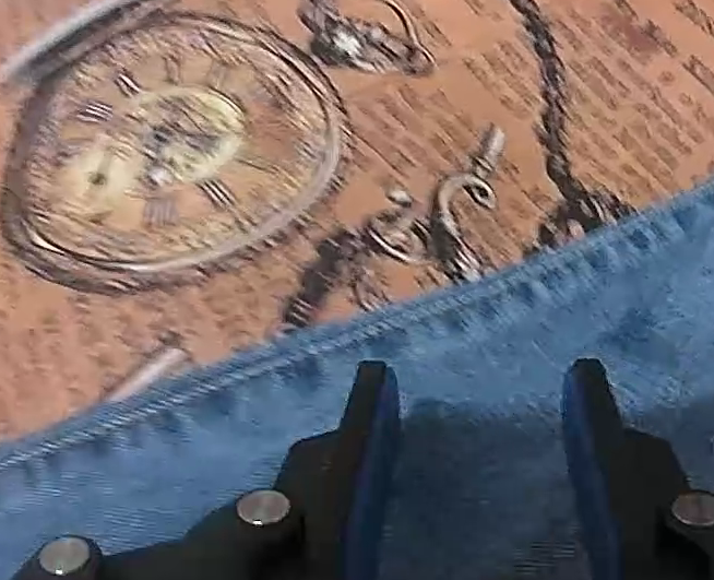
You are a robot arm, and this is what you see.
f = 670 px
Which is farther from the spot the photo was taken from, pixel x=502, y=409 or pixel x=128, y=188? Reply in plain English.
Pixel x=128, y=188.

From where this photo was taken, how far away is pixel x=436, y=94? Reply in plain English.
Close to 242 millimetres.

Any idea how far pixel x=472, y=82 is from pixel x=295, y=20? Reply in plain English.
About 79 millimetres, straight-line.

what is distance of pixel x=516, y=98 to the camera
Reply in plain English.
The camera is 240 millimetres from pixel x=516, y=98.

